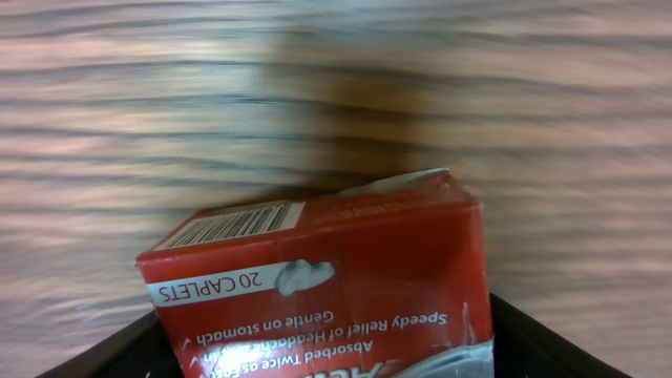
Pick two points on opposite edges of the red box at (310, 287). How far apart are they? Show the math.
True size ~ 6.6 cm
Edge pixels: (155, 304), (484, 270)
Size in the image = sqrt((484 - 155)**2 + (304 - 270)**2) = 331 px
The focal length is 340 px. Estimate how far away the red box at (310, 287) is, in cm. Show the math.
Distance = focal length * true size / size in the image = 340 * 6.6 / 331 = 6.8 cm
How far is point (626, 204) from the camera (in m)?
0.10
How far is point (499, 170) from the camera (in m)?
0.10
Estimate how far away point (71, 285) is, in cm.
10.4
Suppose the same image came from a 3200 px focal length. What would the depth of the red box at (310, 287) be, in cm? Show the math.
Distance = focal length * true size / size in the image = 3200 * 6.6 / 331 = 63.8 cm
